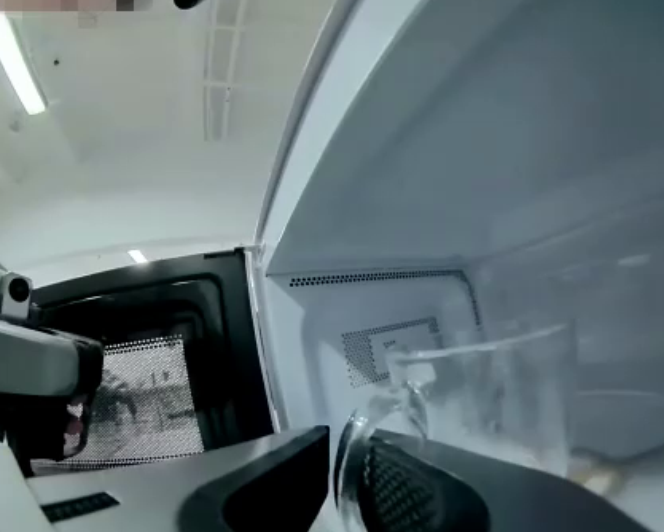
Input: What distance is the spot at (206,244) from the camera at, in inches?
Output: 96.2
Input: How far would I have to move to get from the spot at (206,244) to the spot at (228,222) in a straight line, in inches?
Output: 13.5
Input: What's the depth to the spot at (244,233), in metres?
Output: 2.627
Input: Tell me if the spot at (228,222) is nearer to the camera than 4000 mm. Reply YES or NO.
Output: YES
